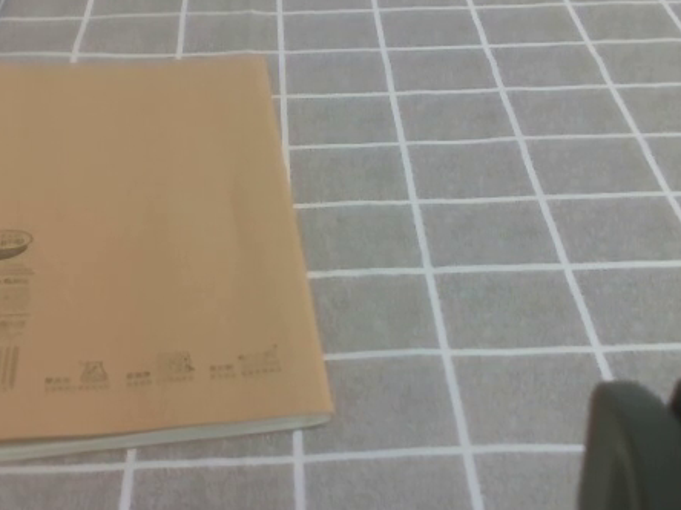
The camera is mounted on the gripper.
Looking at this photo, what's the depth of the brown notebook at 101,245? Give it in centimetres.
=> 33.8 cm
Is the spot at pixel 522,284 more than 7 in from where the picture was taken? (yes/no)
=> Yes
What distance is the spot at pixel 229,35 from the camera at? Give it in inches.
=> 18.7 in
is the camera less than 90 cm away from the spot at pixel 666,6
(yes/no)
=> Yes
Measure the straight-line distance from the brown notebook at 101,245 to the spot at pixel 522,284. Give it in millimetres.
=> 153 mm
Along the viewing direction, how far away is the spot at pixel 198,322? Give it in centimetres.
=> 31.0 cm
